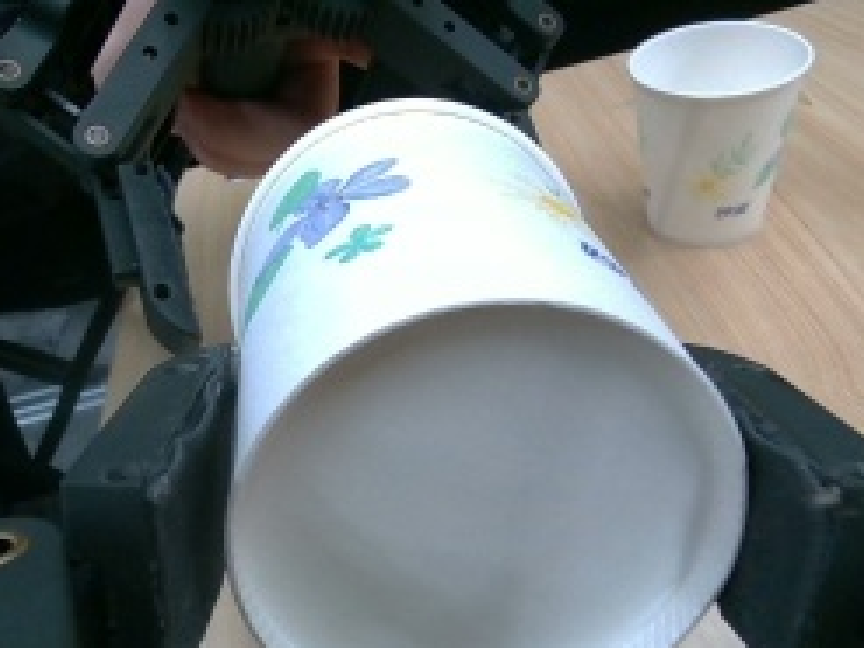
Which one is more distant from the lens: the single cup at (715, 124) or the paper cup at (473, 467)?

The single cup is the more distant one.

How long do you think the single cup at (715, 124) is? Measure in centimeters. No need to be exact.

It's 10 centimeters long.

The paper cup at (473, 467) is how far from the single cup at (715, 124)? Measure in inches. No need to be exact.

I'd say 11 inches.

